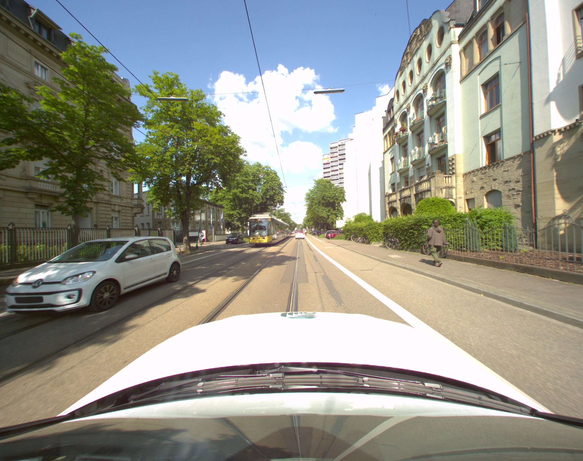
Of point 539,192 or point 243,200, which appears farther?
point 243,200

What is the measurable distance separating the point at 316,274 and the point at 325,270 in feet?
2.87

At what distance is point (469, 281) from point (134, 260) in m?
8.42

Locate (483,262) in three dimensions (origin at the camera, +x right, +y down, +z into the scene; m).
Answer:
(6.56, 1.13, 7.61)

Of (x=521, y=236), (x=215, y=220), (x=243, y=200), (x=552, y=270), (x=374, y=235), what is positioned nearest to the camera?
(x=552, y=270)

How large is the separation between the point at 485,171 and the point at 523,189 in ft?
9.64

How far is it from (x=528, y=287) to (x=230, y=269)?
29.8 feet

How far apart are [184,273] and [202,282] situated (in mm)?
2247

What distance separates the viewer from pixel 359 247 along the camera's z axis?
17.9 m

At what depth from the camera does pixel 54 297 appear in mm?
3934

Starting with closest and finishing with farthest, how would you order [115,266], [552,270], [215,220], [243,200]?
[115,266] < [552,270] < [243,200] < [215,220]

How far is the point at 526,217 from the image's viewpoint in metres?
11.9

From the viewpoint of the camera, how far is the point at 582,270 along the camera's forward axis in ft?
17.4

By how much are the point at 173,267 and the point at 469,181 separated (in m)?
19.3

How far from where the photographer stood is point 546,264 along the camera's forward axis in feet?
19.7

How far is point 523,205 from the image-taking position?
1211cm

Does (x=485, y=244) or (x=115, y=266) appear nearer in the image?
(x=115, y=266)

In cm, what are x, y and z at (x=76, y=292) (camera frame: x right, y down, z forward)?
(-409, 117, 406)

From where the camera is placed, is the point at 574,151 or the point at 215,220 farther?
the point at 215,220

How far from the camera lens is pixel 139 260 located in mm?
5459

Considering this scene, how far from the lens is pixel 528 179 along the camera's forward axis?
11.8 meters

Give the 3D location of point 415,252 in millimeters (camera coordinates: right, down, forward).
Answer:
(6679, 1272, 12199)

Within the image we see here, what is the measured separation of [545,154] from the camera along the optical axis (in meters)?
10.8
